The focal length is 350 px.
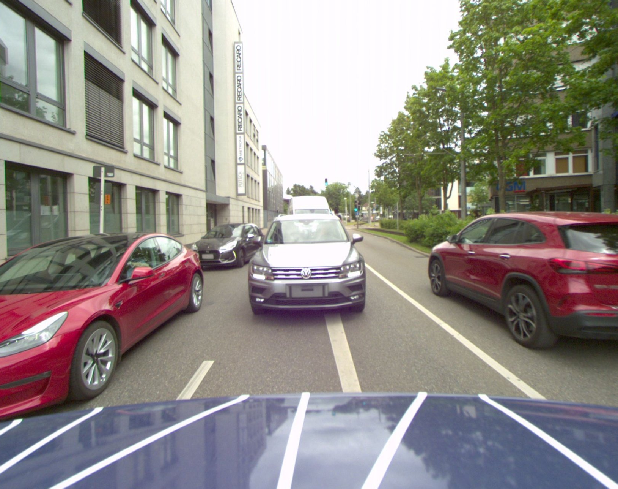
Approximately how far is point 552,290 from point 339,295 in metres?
2.48

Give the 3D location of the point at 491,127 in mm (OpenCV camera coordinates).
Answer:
(11380, -7317, 21266)

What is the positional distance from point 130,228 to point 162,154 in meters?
4.19

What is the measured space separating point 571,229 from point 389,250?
13890 mm

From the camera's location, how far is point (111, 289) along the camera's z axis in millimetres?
4346

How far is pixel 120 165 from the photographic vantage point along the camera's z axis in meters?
11.2

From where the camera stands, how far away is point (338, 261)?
537cm

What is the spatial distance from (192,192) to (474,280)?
16.0m

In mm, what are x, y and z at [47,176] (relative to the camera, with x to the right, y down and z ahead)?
(-6391, -1674, 8279)

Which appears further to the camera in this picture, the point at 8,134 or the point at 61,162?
the point at 61,162

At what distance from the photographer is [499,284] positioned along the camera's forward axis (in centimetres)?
457

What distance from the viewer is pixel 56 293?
3.95 m

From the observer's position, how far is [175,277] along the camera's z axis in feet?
17.4

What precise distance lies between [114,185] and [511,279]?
11172 millimetres

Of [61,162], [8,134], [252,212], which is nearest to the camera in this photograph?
[8,134]

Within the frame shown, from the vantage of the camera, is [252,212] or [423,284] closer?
[423,284]

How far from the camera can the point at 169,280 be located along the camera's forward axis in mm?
5035

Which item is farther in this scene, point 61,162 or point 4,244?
point 61,162

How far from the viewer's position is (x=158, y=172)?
14076 millimetres

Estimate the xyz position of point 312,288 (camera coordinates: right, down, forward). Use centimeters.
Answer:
(4, 62, 513)

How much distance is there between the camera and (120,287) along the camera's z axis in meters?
3.94

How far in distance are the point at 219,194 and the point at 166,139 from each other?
1232 centimetres

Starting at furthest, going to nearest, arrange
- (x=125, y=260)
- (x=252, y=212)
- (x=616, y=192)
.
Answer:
(x=252, y=212) > (x=616, y=192) > (x=125, y=260)
